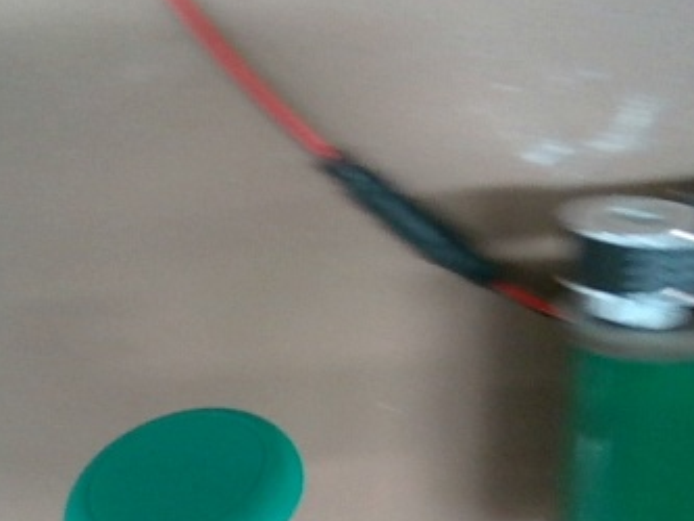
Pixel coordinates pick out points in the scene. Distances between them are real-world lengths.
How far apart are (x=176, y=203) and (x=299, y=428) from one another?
0.082m

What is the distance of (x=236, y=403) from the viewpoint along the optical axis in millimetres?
253

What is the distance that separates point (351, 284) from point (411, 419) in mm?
51

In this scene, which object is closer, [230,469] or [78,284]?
[230,469]

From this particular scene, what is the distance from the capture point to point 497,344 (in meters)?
0.247

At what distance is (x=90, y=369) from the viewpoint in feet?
0.811

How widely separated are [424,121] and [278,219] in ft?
0.159

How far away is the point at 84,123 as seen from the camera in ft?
0.723

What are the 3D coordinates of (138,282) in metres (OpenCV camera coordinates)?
(-0.062, 0.007, 0.237)

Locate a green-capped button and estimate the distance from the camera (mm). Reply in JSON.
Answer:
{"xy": [186, 497], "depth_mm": 120}

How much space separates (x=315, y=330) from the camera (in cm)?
24.4

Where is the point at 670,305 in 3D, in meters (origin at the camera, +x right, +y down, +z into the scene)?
(0.067, 0.010, 0.172)

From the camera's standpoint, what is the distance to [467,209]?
0.231 m

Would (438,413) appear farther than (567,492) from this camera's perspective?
Yes

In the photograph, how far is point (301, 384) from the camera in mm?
250

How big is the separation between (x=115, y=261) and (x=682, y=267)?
0.151 meters

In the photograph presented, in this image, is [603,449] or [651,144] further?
[651,144]

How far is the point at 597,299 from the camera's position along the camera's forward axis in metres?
0.174
